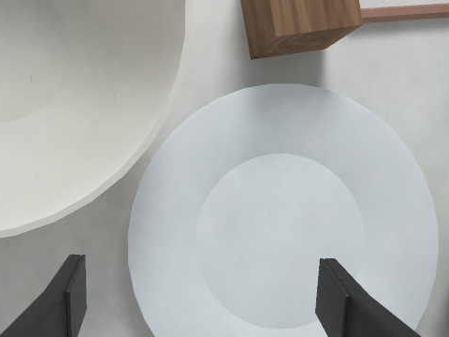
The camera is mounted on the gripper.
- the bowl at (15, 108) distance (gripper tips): 6 in
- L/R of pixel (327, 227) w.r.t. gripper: right
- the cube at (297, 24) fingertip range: 6 in
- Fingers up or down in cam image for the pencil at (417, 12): up
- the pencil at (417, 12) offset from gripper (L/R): 5 in to the right
